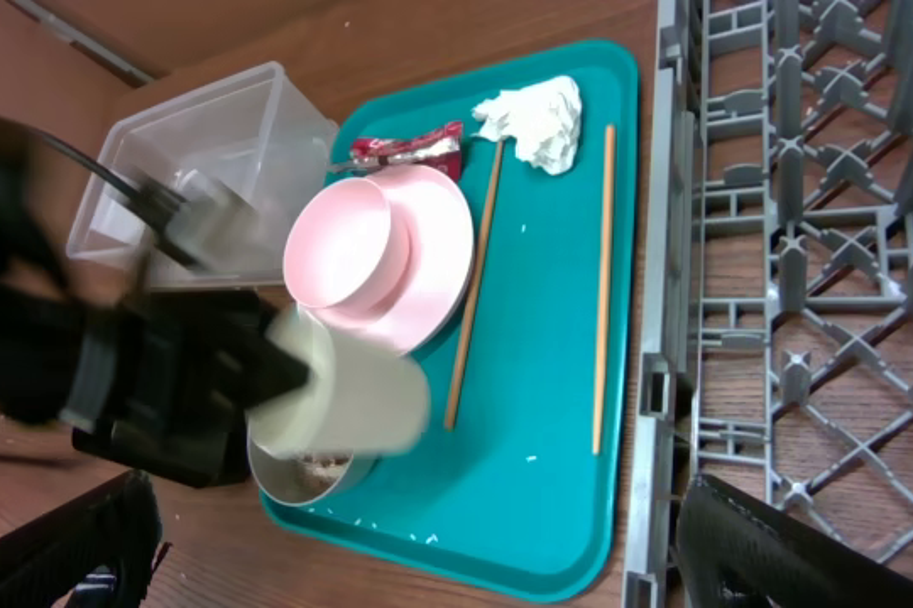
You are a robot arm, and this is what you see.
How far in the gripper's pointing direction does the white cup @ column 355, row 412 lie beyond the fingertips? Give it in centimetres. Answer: Approximately 17.4 centimetres.
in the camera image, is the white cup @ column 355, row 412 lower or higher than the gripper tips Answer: The white cup @ column 355, row 412 is higher in the camera image.
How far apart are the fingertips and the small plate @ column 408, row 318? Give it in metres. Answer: I'd put it at 0.354 metres.
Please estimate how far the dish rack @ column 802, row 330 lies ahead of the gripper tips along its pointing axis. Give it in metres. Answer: Around 0.200 metres to go.
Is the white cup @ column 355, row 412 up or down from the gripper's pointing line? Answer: Move down.
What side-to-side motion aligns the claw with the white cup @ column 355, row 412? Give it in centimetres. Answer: 3.4 centimetres left.
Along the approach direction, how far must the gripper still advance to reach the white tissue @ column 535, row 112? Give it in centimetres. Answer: That'd be 36.5 centimetres.
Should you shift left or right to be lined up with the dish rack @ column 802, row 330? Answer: Right for the dish rack @ column 802, row 330.
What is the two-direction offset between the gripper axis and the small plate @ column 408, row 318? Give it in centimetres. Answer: Shift 0.9 centimetres left and 12.7 centimetres down.
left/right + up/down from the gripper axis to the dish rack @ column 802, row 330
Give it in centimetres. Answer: It's 21.5 centimetres right and 7.0 centimetres down.
